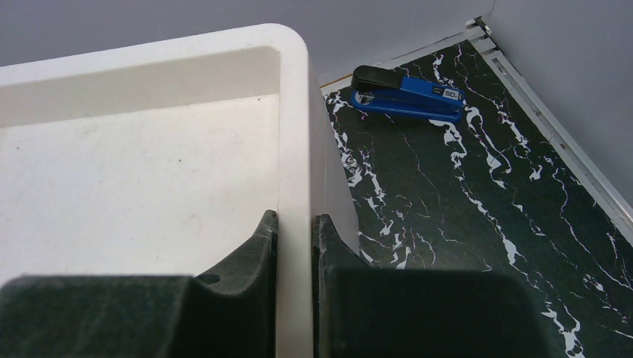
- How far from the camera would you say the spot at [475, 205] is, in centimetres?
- approx. 38.9 centimetres
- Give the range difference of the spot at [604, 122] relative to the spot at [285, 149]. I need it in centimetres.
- approx. 23.8 centimetres
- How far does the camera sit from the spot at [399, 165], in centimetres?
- approx. 42.8 centimetres
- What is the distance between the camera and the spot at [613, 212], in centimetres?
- approx. 35.9 centimetres
